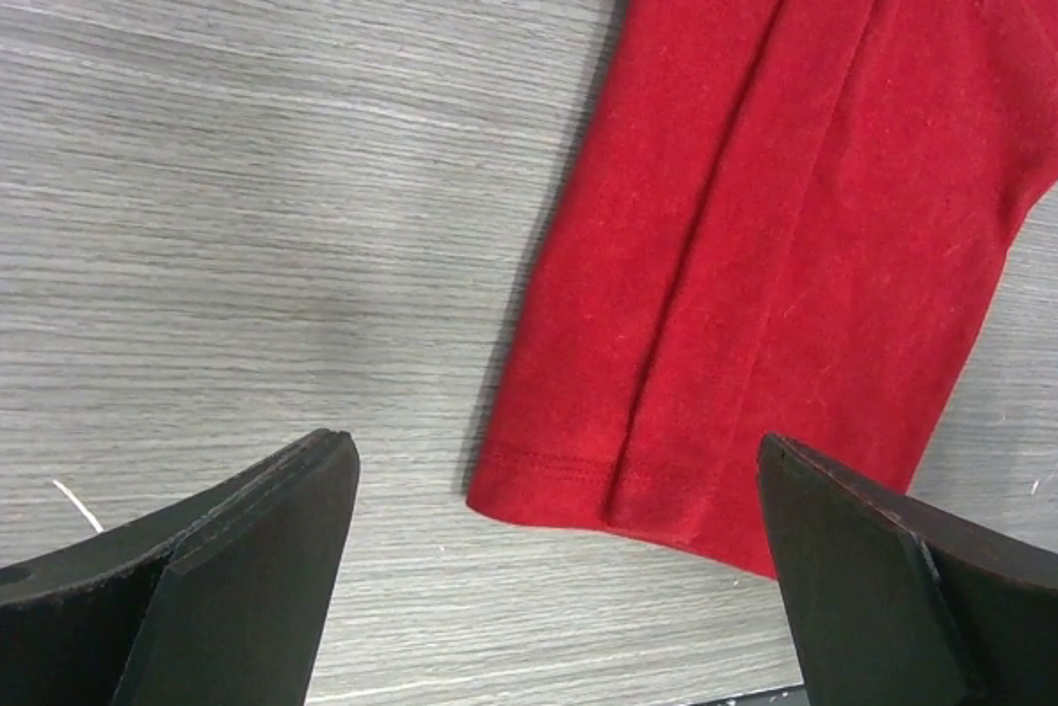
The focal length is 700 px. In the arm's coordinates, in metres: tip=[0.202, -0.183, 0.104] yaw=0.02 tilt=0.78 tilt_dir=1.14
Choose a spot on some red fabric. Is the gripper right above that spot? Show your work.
Red fabric: pixel (811, 171)
Going straight down, the gripper lands at: (447, 374)
Offset right in the picture ≈ 0.137 m
Offset up in the picture ≈ 0.069 m
Picture right, in the arm's axes = (cos(yaw), sin(yaw)) = (cos(0.02), sin(0.02)) = (1.000, 0.020)
Picture up, in the arm's axes = (-sin(yaw), cos(yaw)) = (-0.020, 1.000)
Move = offset right · picture right + offset up · picture up = 0.137 · (1.000, 0.020) + 0.069 · (-0.020, 1.000) = (0.136, 0.072) m
New position = tip + move = (0.202, -0.183) + (0.136, 0.072) = (0.338, -0.111) m
Distance to move = √(0.136² + 0.072²) = 0.154 m
Lined up (within 0.02 m)? 0.154 ≥ 0.02, so no
